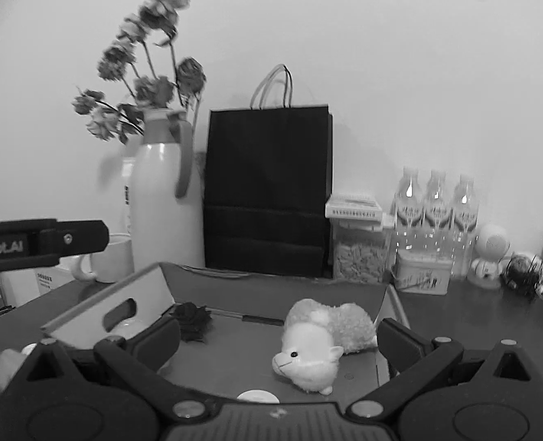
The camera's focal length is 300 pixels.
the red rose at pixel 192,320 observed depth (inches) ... 13.6
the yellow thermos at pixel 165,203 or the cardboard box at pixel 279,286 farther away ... yellow thermos
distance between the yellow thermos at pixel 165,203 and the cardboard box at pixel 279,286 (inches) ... 9.5
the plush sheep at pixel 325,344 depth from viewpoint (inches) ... 10.5
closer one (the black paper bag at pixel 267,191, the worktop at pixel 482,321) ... worktop
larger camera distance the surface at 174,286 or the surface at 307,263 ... surface at 307,263
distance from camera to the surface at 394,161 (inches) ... 23.7
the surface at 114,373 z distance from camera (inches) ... 2.6
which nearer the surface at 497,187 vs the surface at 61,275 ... surface at 497,187
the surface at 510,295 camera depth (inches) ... 18.1
